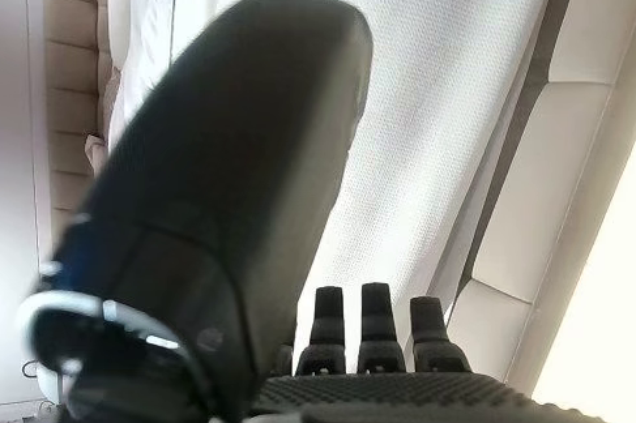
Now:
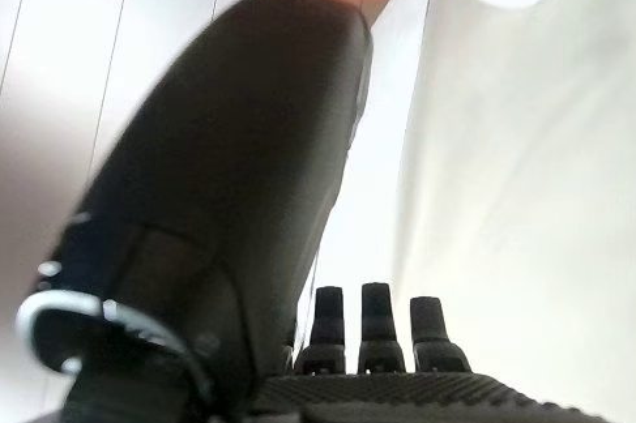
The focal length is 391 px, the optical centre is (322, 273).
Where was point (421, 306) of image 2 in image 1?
on the gripper
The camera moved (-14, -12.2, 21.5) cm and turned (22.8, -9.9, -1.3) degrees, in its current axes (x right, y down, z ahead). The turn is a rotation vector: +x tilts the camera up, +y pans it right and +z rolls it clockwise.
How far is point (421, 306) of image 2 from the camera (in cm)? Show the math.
Same point in image 1: it moves with the camera, so can't triangulate
Estimated depth ≈ 14.1 cm
